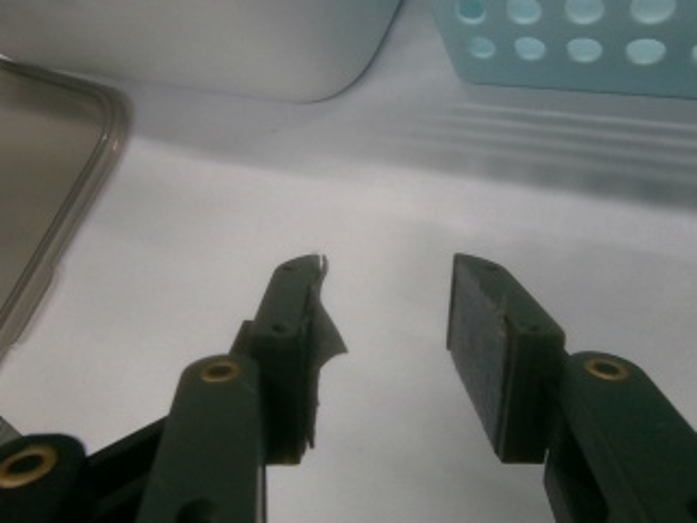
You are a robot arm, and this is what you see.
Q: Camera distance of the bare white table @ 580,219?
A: 14.0 cm
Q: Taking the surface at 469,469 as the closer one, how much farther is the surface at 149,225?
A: 8.4 cm
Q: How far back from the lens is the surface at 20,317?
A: 22.9 cm
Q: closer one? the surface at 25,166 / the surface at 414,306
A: the surface at 414,306
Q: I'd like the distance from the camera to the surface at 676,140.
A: 13.5 cm
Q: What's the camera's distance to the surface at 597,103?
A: 14.7 cm
